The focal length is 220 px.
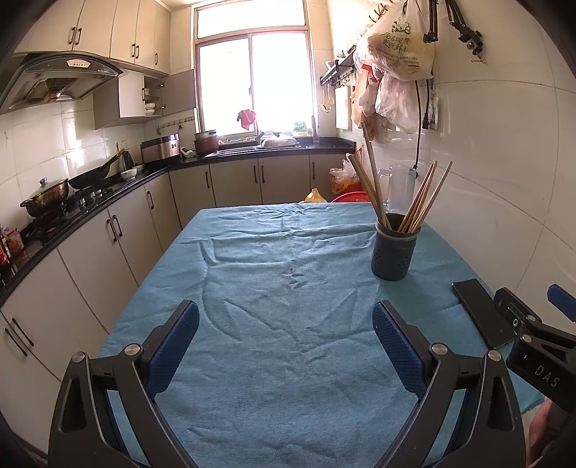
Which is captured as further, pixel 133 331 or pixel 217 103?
pixel 217 103

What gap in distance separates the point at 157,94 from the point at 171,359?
247.3 cm

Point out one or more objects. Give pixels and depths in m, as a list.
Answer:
- dark perforated utensil holder (394, 248): 0.334 m
- blue tablecloth (281, 288): 0.368 m

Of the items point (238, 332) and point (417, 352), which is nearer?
point (417, 352)

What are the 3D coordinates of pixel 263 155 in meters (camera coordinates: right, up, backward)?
(-0.163, 0.603, -1.494)

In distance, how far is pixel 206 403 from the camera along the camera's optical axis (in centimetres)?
18.8

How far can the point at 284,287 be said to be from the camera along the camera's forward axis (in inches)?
14.64

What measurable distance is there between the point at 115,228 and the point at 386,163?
1455 mm

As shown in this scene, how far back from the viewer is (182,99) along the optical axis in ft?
5.473

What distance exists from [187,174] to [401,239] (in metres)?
1.614

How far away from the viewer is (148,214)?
1.261 metres

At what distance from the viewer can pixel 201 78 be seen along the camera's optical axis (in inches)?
65.49

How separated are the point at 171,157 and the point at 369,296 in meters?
1.735

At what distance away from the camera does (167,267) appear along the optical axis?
426 millimetres

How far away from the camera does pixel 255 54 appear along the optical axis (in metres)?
1.576

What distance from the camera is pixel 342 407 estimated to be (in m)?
0.183

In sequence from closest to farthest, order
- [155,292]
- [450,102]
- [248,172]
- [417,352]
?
1. [417,352]
2. [155,292]
3. [450,102]
4. [248,172]

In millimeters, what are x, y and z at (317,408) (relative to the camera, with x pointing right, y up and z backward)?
(33, -181, -185)
